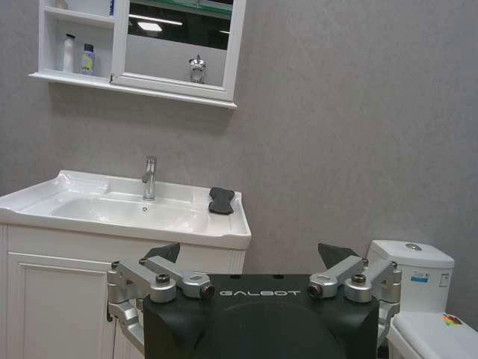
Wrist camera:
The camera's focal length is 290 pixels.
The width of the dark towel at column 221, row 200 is eighty-two millimetres.
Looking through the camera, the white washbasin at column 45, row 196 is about one thousand eighty-three millimetres away.
